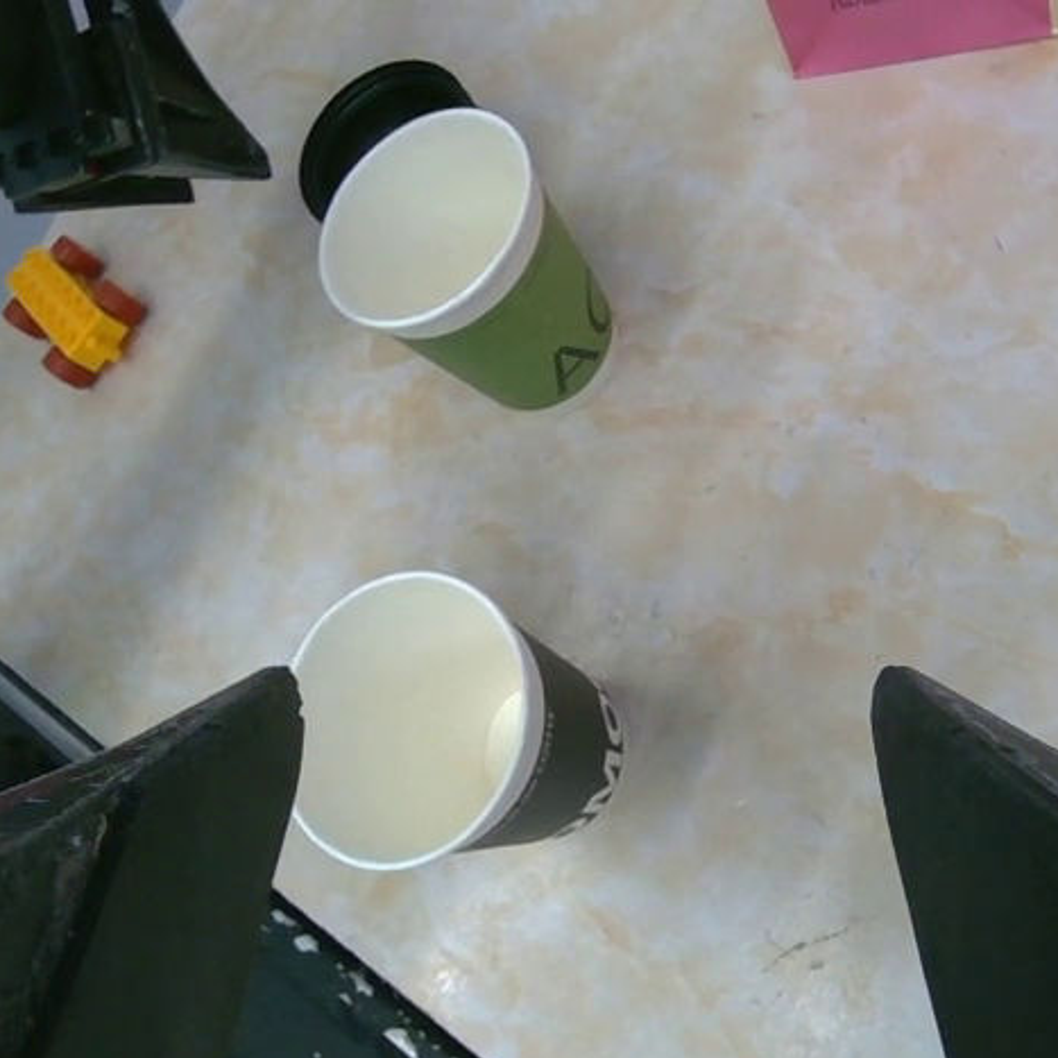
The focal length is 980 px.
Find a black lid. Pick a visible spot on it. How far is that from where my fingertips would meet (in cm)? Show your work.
Where the fingertips would meet: pixel (586, 686), depth ≈ 14.9 cm
Black lid: pixel (408, 89), depth ≈ 46.3 cm
Ahead = object depth − fingertip depth = 46.3 − 14.9 = 31.4 cm
Right of the fingertips ≈ -9.3 cm
Down from the fingertips ≈ -23.9 cm
Distance = √(ahead² + right² + down²) = √(31.4² + (-9.3)² + (-23.9)²) = 40.5 cm
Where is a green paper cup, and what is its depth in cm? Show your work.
Location: (508, 340)
Edge pixels: (384, 138), (526, 409)
Apparent size = √((526 − 384)² + (409 − 138)²) = 306 px
Real size ≈ 11.7 cm
Distance from the camera = focal length × real size / apparent size = 980 × 11.7 / 306 = 37.5 cm
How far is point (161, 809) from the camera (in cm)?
10.0
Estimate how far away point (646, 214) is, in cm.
44.6
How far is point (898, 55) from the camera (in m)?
0.41
